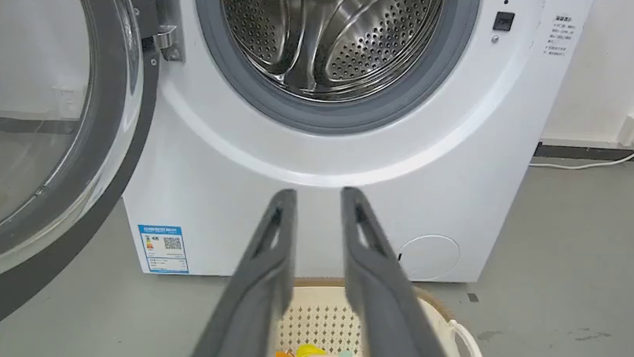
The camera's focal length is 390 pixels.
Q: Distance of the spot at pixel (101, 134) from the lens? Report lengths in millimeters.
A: around 347 mm
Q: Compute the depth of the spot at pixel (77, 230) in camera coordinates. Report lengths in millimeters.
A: around 399 mm
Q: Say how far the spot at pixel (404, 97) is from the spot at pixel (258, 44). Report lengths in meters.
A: around 0.429 m
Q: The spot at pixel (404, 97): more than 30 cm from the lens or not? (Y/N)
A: Y
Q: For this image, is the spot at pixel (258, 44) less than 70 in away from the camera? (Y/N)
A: Y
